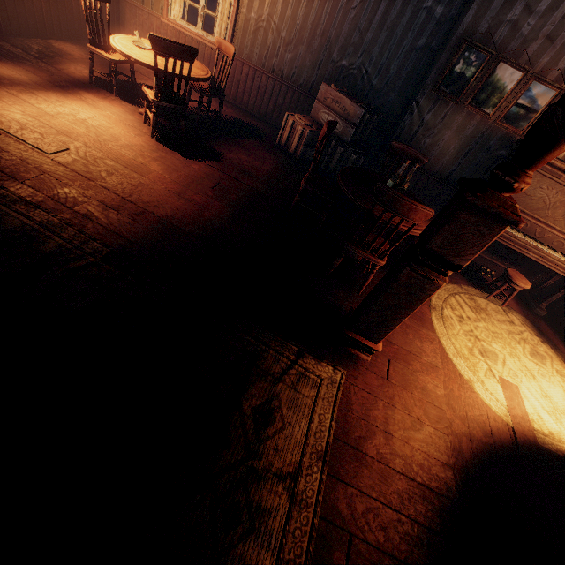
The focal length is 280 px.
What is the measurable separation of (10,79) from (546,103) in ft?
24.3

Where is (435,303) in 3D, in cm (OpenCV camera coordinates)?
(206, 28, 379)

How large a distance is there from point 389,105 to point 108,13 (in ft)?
16.4

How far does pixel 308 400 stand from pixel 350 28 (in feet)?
20.9

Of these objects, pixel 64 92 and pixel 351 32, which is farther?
pixel 351 32

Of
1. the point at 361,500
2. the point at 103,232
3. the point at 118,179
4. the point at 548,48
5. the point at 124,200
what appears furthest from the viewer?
the point at 548,48

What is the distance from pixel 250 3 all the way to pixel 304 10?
108 centimetres

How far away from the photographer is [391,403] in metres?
2.47

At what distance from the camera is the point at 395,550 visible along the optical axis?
1754 millimetres

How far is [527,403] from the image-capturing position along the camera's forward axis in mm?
3078

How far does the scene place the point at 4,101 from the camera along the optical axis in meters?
3.47

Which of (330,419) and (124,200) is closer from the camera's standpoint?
(330,419)

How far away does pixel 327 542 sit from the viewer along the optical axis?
65.4 inches

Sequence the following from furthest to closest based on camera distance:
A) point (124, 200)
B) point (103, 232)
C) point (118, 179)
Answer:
point (118, 179) > point (124, 200) > point (103, 232)

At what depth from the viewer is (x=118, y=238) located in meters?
2.64

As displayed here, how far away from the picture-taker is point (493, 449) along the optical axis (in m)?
2.53

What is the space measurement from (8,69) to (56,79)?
0.53 metres

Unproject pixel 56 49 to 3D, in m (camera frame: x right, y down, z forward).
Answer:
(-4.03, -4.16, 5.05)

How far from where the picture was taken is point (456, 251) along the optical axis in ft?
6.11

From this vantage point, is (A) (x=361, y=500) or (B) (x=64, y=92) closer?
(A) (x=361, y=500)

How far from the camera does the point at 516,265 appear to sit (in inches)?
191

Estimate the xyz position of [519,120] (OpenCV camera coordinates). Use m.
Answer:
(3.50, -2.39, 4.17)

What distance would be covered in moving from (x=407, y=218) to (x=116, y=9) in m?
7.89
